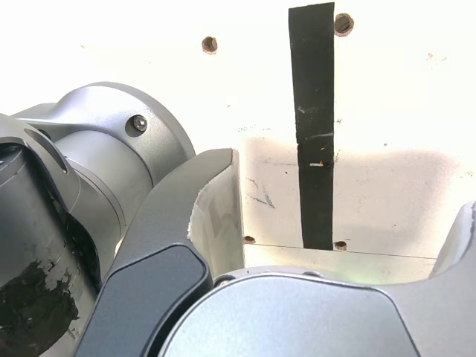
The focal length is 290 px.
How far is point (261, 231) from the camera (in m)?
0.209
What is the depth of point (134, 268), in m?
0.070
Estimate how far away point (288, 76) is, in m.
0.147
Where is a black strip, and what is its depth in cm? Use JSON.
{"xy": [311, 22], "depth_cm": 13.2}
